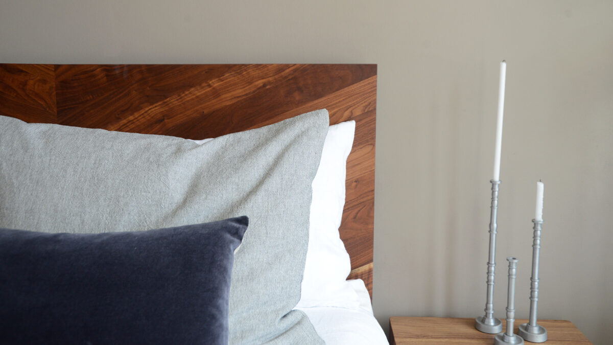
**Camera distance of point [101, 188]?
a) 0.55 metres
b) 3.73 metres
c) 1.04 metres
d) 1.97 metres**
c

**distance from camera to the tall white candle @ [499, 121]?
a) 0.65 metres
b) 2.94 metres
c) 1.38 metres**
c

**Depth reading at the white pillow @ [327, 228]?
a) 0.77 metres
b) 2.14 metres
c) 1.29 metres
d) 3.57 metres**
c

**Camera distance of the wooden bedside table @ [470, 332]?
a) 4.02 metres
b) 2.00 metres
c) 2.83 metres
d) 1.41 metres**
d

**From the camera, how far is point [588, 194]?
a) 5.51 metres
b) 1.51 metres
c) 2.88 metres
d) 10.52 metres**
b

**please estimate depth for point [597, 120]
a) 1.49 metres
b) 0.54 metres
c) 0.32 metres
d) 0.90 metres**
a

**What's the z-distance of point [599, 9] from the camera?
a) 1.47 metres
b) 0.83 metres**
a

